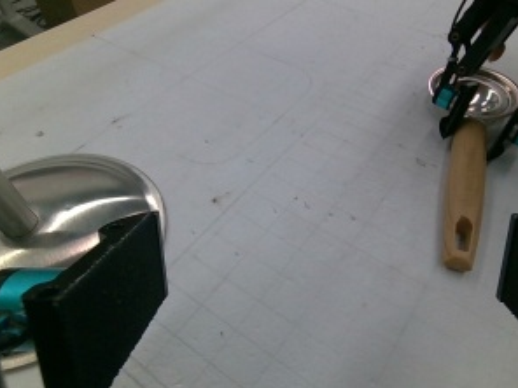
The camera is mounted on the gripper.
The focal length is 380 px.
Could a parallel gripper set to 0.3 inches close around the handle at column 468, row 163?
=> nope
